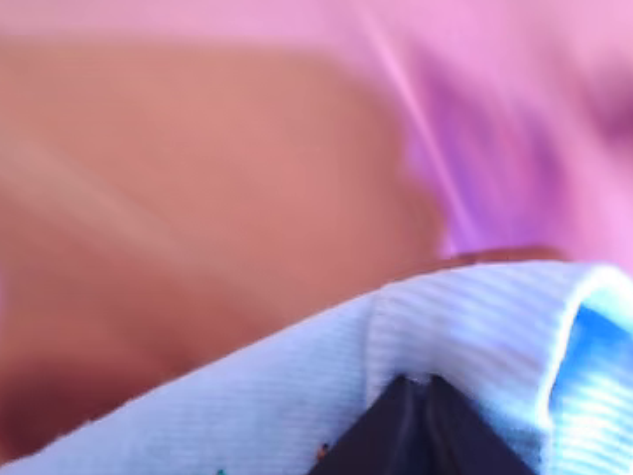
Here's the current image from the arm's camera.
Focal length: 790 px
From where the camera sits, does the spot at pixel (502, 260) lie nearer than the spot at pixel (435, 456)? no
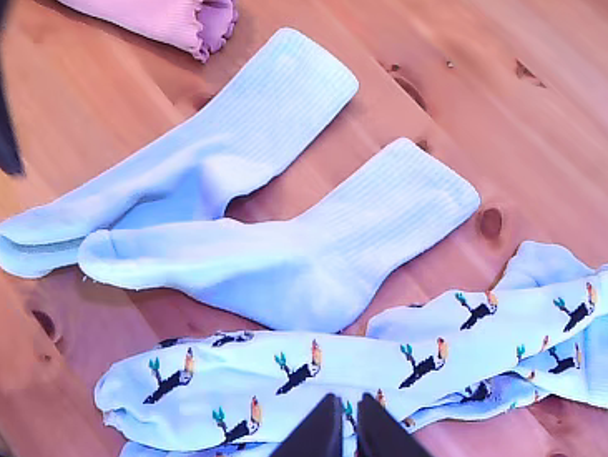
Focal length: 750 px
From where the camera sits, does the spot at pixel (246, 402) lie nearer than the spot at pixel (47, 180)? yes
